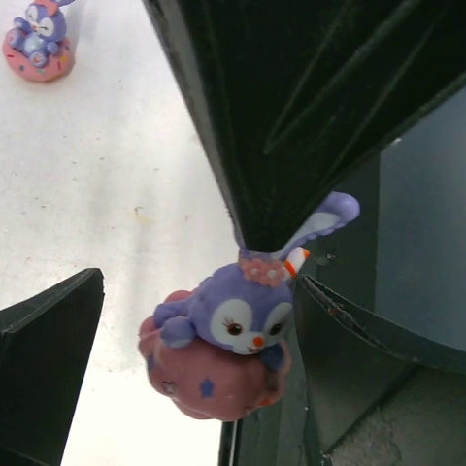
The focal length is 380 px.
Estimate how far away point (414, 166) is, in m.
0.458
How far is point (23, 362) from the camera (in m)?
0.088
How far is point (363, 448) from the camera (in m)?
0.080
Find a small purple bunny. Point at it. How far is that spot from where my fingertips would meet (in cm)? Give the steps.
Where the fingertips would meet: pixel (196, 281), depth ≈ 14.9 cm
Small purple bunny: pixel (38, 34), depth ≈ 34.7 cm
Ahead = object depth - fingertip depth = 34.7 - 14.9 = 19.8 cm
Right of the fingertips ≈ -15.2 cm
Down from the fingertips ≈ -20.4 cm
Straight-line distance = √(ahead² + right² + down²) = √(19.8² + (-15.2)² + (-20.4)²) = 32.2 cm
